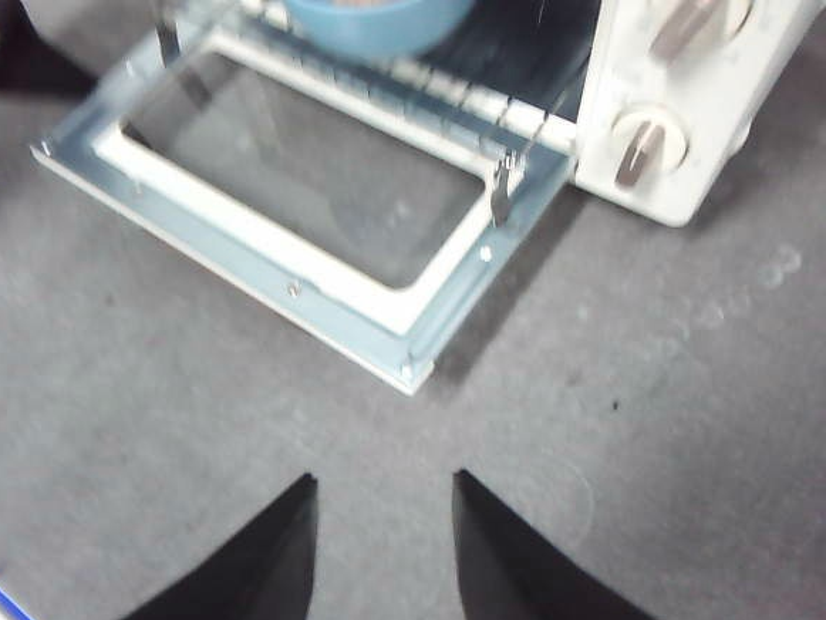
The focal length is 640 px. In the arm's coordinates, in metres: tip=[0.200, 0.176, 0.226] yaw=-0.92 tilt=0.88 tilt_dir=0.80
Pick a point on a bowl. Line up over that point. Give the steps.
Bowl: pixel (381, 29)
Where the gripper would land: (453, 611)
Offset right in the picture ~ -0.015 m
Offset up in the picture ~ 0.231 m
Picture right, in the arm's axes = (cos(yaw), sin(yaw)) = (cos(-0.92), sin(-0.92)) = (0.606, -0.796)
Picture up, in the arm's axes = (-sin(yaw), cos(yaw)) = (0.796, 0.606)
Move = offset right * picture right + offset up * picture up = -0.015 * (0.606, -0.796) + 0.231 * (0.796, 0.606) = (0.175, 0.152) m
Target = tip + move = (0.200, 0.176) + (0.175, 0.152) = (0.375, 0.328) m
Distance to move = sqrt(0.175**2 + 0.152**2) = 0.232 m
Lined up to begin with (within 0.02 m)? 0.232 >= 0.02, so no
